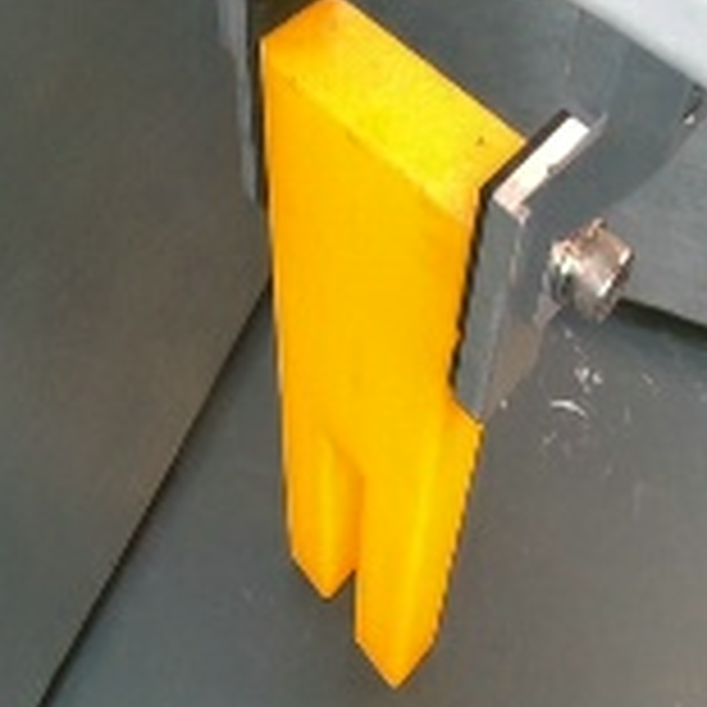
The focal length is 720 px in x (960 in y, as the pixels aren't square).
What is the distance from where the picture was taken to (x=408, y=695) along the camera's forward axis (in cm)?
22.6

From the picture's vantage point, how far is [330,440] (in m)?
0.191

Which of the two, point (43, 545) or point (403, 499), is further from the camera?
point (43, 545)

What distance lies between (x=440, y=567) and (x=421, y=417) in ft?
0.190

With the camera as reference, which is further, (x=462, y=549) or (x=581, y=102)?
(x=462, y=549)

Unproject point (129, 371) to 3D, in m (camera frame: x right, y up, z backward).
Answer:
(-0.082, -0.005, -0.259)

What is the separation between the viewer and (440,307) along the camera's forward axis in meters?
0.131

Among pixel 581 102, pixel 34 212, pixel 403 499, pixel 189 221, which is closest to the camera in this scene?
pixel 581 102

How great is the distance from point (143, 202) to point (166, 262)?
19mm

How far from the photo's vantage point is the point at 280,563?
252 millimetres

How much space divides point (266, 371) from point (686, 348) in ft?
0.563

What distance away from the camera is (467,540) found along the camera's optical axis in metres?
0.254

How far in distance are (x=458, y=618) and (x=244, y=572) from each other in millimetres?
76

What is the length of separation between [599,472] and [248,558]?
0.132m

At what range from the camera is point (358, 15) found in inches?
5.69

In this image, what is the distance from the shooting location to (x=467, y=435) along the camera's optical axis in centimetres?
16.1

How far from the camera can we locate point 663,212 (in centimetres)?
29.0

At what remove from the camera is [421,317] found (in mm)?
136

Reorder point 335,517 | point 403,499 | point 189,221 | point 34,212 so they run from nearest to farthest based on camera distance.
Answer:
point 403,499
point 335,517
point 34,212
point 189,221

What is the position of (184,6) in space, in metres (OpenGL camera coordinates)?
(-0.071, 0.109, -0.302)

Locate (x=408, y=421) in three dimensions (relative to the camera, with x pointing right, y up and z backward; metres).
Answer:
(0.012, -0.011, -0.156)

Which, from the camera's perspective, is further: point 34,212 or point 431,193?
point 34,212

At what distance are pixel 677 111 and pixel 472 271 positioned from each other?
3.4cm
